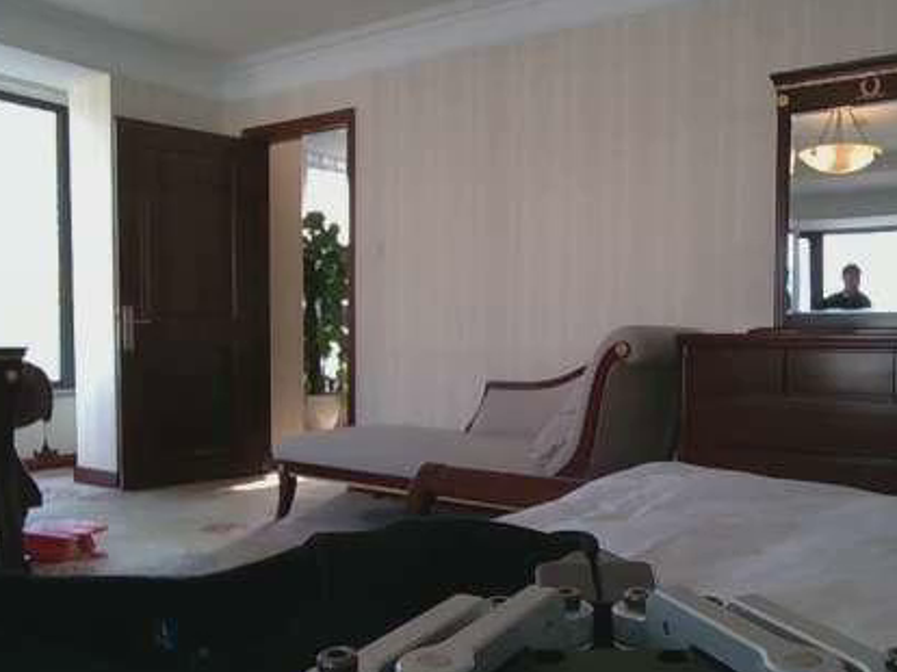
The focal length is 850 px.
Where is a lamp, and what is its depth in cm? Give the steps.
Position in the image: (835, 157)
Edge pixels: (823, 130), (859, 167)
Size in pixels = sqrt((859 - 823)**2 + (167 - 130)**2) = 52 px
Real size ~ 19.8 cm
Depth = focal length * real size / size in pixels = 850 * 19.8 / 52 = 323.7 cm
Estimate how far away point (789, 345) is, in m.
2.860
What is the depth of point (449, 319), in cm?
424.5
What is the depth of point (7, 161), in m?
4.853
